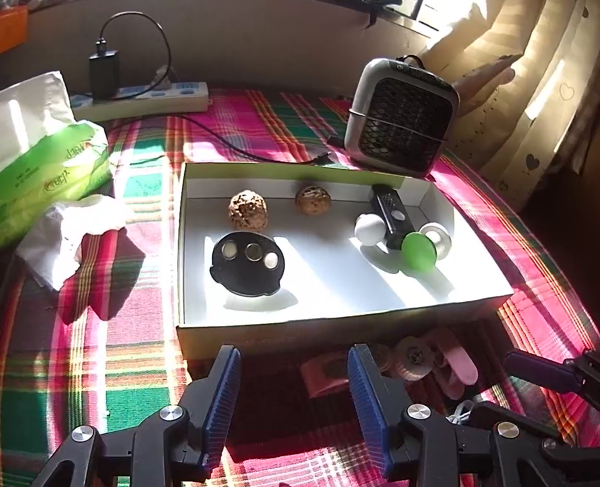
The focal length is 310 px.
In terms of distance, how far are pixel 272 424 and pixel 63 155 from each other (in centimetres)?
26.1

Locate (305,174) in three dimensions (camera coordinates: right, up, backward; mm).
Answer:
(4, 58, -257)

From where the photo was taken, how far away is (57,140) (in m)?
0.198

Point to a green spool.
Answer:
(419, 249)

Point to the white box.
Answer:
[334,322]

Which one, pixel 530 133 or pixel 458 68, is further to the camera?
pixel 530 133

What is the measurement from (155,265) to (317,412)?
0.454ft

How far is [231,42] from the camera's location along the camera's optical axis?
0.472 metres

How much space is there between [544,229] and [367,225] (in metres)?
0.962

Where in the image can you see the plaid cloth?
(143, 385)

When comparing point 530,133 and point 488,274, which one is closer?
point 488,274

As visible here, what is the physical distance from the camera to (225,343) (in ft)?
0.471

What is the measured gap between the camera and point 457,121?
71.3cm

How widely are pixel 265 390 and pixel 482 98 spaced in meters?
0.715

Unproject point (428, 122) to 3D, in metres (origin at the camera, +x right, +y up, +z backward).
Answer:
(0.142, 0.138, -0.306)

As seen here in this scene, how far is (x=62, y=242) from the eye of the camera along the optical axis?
0.168 meters

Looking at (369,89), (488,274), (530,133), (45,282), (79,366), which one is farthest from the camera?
(530,133)

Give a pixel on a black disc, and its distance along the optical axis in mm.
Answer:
(247, 269), 184 mm

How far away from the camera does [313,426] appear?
5.52 inches

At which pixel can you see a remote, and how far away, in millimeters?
(389,214), 253 millimeters

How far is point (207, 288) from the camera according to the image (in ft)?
0.603

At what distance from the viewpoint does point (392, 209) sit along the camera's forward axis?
0.846ft
